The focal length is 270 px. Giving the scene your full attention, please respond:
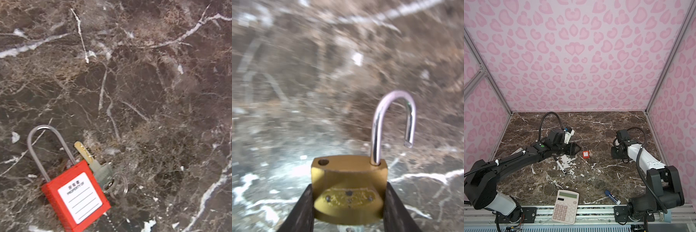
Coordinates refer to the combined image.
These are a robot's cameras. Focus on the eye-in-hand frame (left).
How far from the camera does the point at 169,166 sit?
0.29 m

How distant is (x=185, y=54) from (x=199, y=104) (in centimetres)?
6.4

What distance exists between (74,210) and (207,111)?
8.72 inches

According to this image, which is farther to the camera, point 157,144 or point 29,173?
point 157,144

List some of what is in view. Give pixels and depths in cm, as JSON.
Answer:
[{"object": "red padlock", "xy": [74, 197], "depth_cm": 21.1}]

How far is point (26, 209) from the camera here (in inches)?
8.29

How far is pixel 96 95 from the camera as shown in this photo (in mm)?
274

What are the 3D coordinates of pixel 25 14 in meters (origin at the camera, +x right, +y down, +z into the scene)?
(-0.083, -0.085, 0.263)

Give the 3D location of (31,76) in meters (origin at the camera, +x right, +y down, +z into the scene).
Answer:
(-0.075, -0.031, 0.247)

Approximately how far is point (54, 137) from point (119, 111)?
0.245 feet

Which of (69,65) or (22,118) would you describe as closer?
(22,118)

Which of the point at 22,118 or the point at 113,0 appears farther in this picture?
the point at 113,0

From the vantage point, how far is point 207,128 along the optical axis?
0.34 meters

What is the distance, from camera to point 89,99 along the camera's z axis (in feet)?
0.88

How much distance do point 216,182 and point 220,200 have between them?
21mm

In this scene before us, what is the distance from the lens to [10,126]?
0.22 meters

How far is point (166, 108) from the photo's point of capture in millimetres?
316

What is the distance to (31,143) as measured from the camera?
0.22 m
